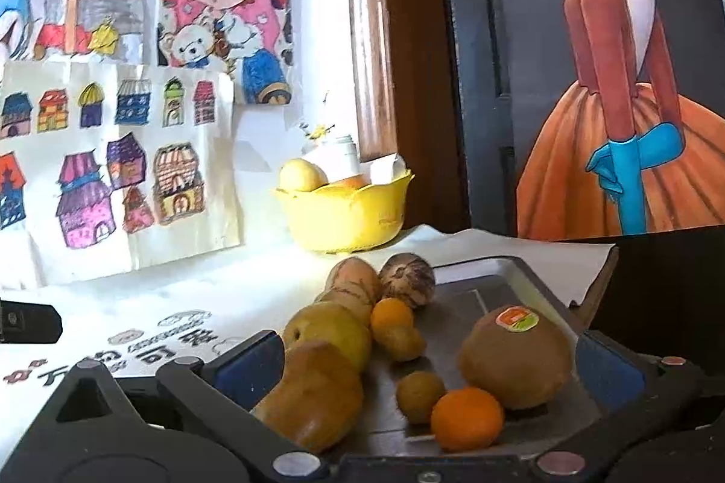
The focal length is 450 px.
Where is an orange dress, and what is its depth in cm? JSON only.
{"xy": [563, 203], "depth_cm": 94.2}
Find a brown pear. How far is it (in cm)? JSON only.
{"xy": [315, 401], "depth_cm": 19.0}
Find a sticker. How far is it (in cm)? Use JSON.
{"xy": [516, 320], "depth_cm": 22.4}
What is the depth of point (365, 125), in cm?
74.2
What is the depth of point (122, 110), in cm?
45.0
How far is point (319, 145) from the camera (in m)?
0.620
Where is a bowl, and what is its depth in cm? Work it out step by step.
Location: (329, 219)
Edges: (288, 224), (404, 208)
Span in pixels = √((404 − 288)² + (224 − 208)²) = 117 px
Physical span ≈ 16.6 cm
Distance = focal length × physical span / span in pixels = 450 × 16.6 / 117 = 63.8 cm
